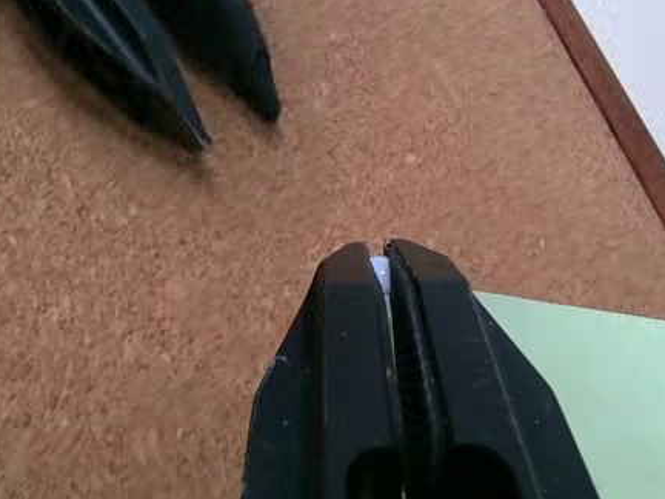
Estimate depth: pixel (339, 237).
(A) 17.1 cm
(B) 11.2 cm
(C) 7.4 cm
A
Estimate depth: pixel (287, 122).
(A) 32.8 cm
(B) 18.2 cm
B
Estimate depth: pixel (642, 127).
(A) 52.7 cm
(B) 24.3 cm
B
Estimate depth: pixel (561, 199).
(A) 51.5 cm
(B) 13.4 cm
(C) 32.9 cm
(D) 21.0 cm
D
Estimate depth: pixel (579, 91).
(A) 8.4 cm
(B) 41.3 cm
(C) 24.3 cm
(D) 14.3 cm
C
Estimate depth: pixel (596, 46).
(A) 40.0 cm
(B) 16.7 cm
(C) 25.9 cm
C
